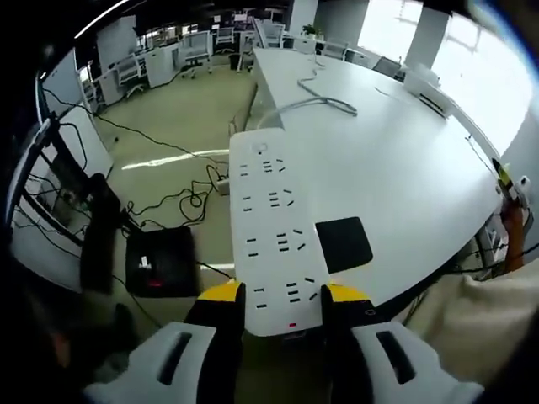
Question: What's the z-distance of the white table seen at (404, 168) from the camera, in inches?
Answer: The camera is 9.6 inches from the white table seen at (404, 168).

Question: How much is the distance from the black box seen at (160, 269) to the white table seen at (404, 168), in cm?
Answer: Roughly 100.8 centimeters.

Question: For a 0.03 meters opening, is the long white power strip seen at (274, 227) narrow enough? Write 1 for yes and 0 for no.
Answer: 0

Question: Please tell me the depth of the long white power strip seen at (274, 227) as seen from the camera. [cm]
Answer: 15.0 centimeters.

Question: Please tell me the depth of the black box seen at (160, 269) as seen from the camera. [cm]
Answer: Roughly 69.5 centimeters.

